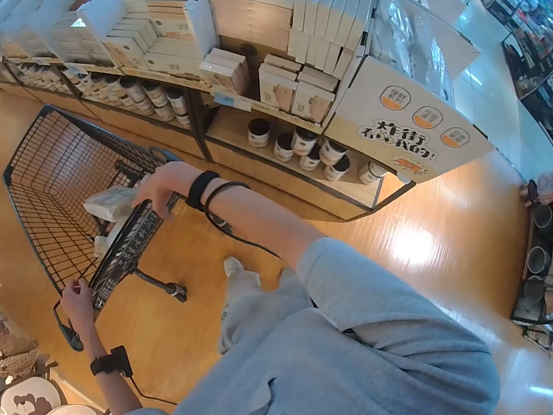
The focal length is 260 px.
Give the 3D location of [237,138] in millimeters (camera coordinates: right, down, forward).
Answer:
(-173, -320, 1175)

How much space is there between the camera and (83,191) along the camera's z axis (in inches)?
41.68

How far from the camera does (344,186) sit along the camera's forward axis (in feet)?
3.968

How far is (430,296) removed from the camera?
1559 mm

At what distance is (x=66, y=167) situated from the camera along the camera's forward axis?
1033mm

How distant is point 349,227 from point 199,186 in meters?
1.324

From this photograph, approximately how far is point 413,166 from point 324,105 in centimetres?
36.6

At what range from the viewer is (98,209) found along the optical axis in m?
0.847

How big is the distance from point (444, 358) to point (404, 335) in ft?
0.153

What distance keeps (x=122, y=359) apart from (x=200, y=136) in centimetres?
102.9

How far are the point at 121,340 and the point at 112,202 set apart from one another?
1.207 metres

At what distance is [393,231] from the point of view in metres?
1.608

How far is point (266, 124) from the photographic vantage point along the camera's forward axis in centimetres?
106.5

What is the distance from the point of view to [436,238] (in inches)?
63.83

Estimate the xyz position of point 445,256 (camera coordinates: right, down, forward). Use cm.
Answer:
(128.3, 32.7, 162.5)

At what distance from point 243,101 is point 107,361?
0.839 meters

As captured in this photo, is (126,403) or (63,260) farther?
(63,260)

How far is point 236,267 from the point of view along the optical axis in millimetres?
1396

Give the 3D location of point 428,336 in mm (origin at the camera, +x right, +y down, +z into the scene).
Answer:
(134, 103, 173)
